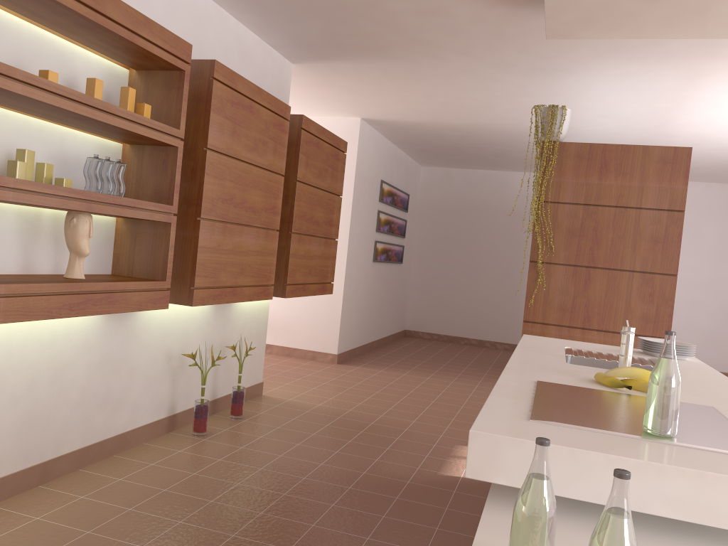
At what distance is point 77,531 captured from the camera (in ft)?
7.72

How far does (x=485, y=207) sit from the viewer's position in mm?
8929

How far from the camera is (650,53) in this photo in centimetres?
376

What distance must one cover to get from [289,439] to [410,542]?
1363mm

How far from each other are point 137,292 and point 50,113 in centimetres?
78

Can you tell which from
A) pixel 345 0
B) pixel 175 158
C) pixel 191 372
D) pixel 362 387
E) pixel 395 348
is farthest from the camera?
pixel 395 348

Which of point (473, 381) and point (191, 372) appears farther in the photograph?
point (473, 381)

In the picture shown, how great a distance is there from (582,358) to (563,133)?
1.94 meters

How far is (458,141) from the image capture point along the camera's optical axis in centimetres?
706

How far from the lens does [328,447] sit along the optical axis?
3.66m

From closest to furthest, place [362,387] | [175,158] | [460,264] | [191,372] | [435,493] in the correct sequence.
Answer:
[175,158]
[435,493]
[191,372]
[362,387]
[460,264]

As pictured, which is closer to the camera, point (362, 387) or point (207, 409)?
point (207, 409)

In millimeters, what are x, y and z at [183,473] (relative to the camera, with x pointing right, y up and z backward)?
(-873, -965, -3040)

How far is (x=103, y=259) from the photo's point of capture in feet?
9.42

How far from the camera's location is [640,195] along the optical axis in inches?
157

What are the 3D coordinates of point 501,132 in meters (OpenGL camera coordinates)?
(1.39, 1.42, -6.36)

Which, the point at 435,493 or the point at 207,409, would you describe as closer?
the point at 435,493

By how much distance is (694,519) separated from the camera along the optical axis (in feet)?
3.85

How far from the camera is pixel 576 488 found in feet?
4.06

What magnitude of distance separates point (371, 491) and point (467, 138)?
15.3 ft

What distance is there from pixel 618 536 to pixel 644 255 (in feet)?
11.4

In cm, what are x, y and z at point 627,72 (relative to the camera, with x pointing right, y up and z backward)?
(173, 132, -413)

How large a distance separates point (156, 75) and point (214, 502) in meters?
1.92
